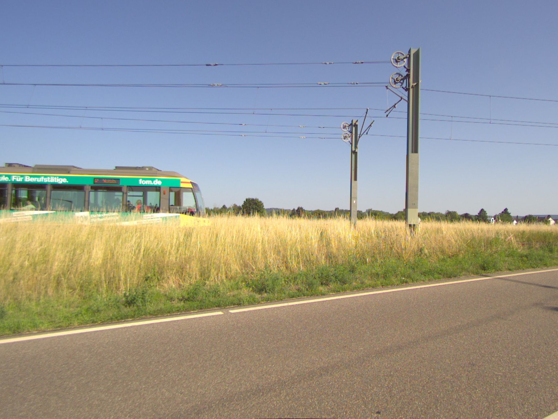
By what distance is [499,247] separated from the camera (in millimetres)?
11103

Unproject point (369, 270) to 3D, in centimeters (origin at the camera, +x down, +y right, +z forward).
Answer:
(138, 215, 798)

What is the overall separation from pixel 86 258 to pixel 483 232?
39.7 feet

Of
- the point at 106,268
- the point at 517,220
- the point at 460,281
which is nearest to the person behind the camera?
the point at 106,268

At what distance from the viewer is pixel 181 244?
811cm

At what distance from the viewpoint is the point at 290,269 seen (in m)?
7.91

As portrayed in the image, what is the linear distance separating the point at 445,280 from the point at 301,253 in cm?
335

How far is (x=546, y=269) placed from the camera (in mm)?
8846

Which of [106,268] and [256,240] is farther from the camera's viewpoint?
[256,240]

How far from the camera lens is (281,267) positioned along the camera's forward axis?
7927 mm

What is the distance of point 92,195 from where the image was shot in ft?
64.0

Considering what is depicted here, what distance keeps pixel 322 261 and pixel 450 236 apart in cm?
528

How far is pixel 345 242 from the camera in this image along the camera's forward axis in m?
9.40

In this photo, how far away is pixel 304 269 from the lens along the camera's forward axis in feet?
24.0

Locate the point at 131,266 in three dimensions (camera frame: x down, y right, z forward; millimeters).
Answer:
(1062, -2865, 6834)

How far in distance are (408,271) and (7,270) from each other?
25.4 feet

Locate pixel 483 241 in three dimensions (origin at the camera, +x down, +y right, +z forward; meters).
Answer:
(1.06, 7.13, 11.64)

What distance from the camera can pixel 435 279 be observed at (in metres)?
7.59

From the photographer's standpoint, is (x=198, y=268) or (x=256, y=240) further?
(x=256, y=240)

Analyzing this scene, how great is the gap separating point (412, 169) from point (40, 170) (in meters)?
17.2

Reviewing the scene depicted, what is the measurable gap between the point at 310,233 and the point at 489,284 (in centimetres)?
500

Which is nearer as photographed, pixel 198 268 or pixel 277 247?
pixel 198 268

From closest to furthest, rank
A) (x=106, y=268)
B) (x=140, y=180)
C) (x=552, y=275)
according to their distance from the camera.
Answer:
(x=106, y=268)
(x=552, y=275)
(x=140, y=180)
